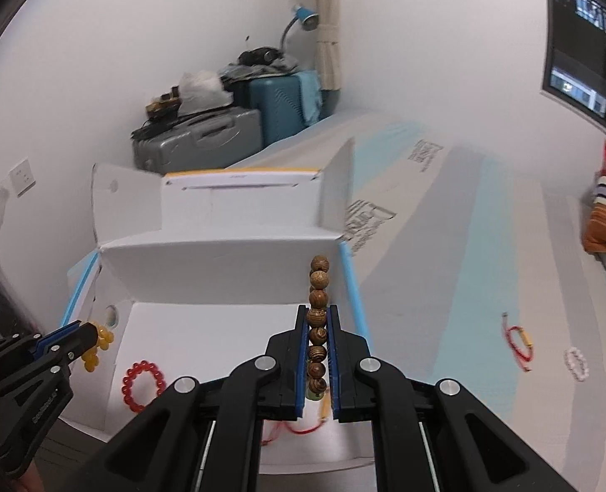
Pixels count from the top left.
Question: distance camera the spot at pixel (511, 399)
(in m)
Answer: 0.219 m

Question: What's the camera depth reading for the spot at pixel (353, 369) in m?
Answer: 0.077 m

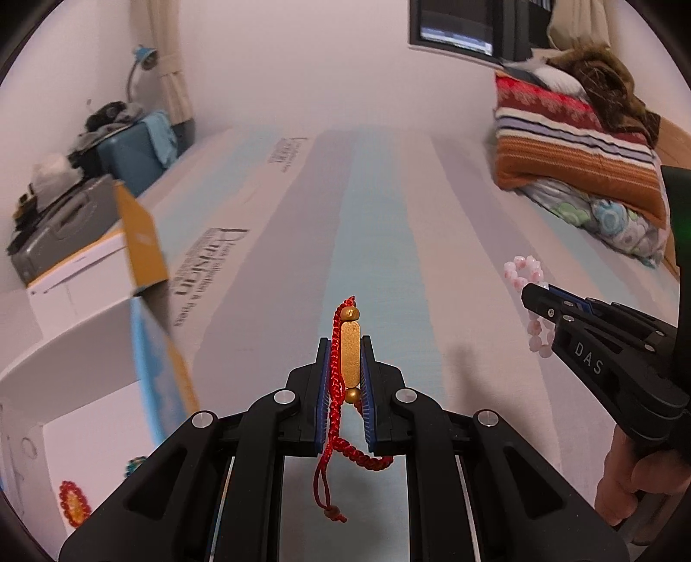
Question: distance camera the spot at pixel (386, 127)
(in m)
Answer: 0.965 m

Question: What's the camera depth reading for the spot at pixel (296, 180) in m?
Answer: 0.681 m

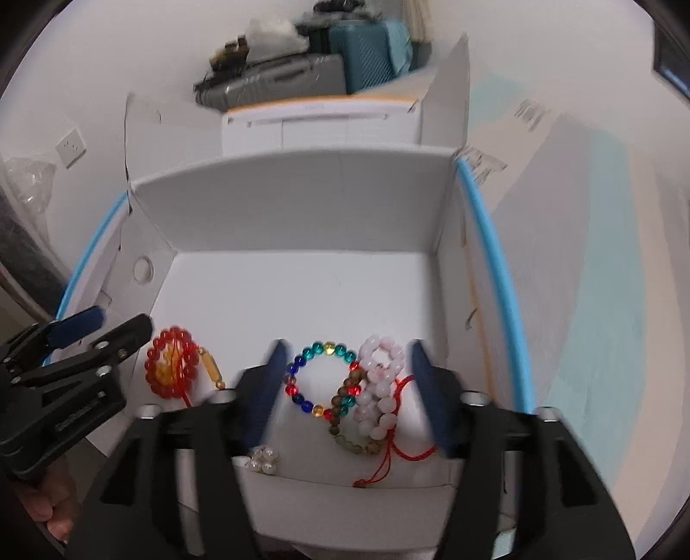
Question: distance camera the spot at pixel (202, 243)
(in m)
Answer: 0.282 m

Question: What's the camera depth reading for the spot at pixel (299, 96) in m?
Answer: 0.635 m

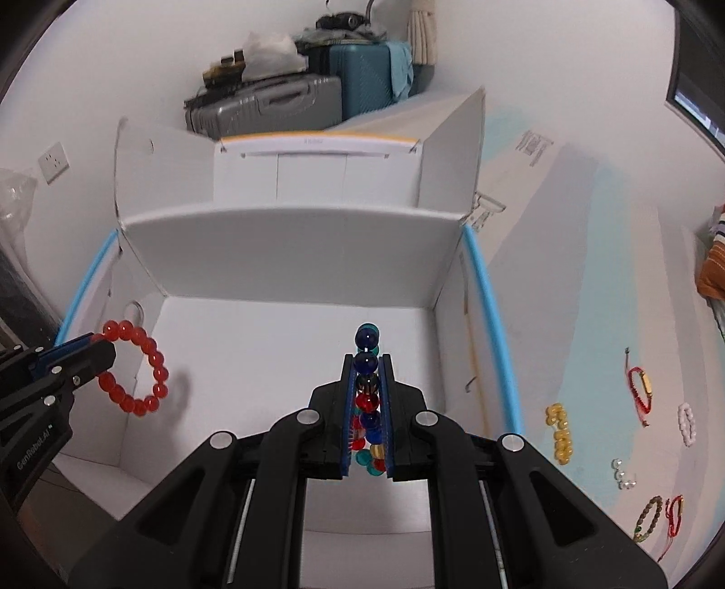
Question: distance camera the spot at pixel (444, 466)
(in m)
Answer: 0.055 m

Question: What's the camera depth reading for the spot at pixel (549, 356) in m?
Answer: 0.263 m

